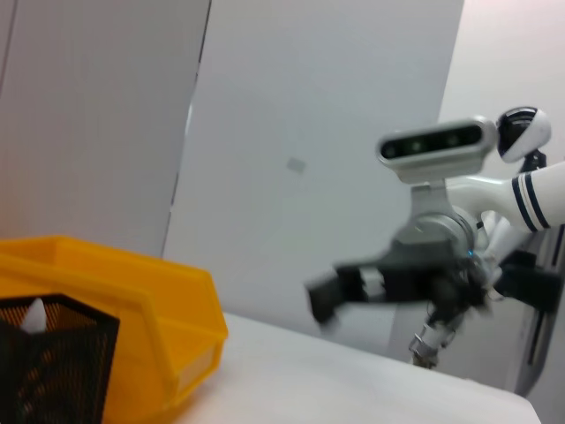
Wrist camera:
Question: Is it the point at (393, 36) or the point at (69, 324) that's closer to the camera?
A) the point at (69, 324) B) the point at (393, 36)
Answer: A)

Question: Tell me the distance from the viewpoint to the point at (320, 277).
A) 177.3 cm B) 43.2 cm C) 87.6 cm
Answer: C)

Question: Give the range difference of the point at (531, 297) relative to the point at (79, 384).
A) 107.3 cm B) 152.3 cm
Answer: B)

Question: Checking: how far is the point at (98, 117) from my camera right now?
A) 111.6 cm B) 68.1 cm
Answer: B)

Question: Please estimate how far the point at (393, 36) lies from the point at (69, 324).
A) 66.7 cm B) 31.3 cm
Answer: A)

